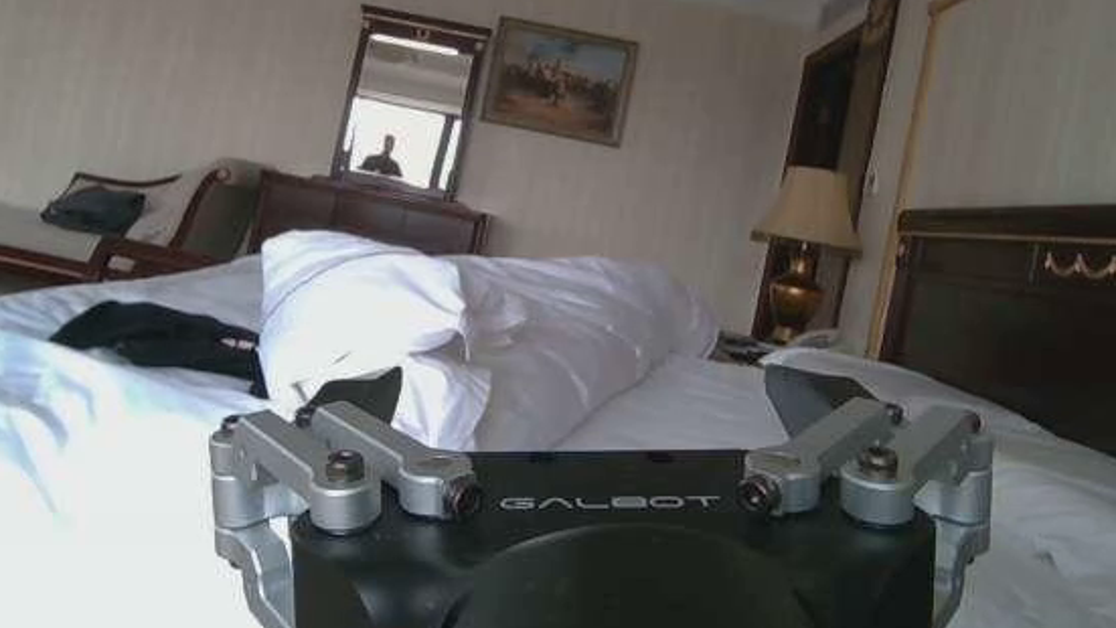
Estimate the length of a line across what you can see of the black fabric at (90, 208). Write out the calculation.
Real span ≈ 42.2 cm
Opposite edges: (51, 202), (139, 216)
Apparent span = √((139 - 51)² + (216 - 202)²) = 89 px
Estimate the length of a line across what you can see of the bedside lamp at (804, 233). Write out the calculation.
Real span ≈ 55.3 cm
Opposite edges: (792, 166), (817, 304)
Apparent span = √((817 - 792)² + (304 - 166)²) = 140 px
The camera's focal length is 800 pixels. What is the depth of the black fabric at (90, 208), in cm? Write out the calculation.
Depth = focal length · real span / apparent span = 800 · 42.2 / 89 = 379.3 cm
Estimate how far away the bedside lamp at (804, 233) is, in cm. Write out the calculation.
Depth = focal length · real span / apparent span = 800 · 55.3 / 140 = 316.0 cm
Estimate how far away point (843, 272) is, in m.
3.342
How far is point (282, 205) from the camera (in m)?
4.018
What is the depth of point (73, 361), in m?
0.941
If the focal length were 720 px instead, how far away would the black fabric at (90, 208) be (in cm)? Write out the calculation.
Depth = focal length · real span / apparent span = 720 · 42.2 / 89 = 341.4 cm
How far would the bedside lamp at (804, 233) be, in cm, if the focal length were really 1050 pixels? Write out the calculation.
Depth = focal length · real span / apparent span = 1050 · 55.3 / 140 = 414.8 cm
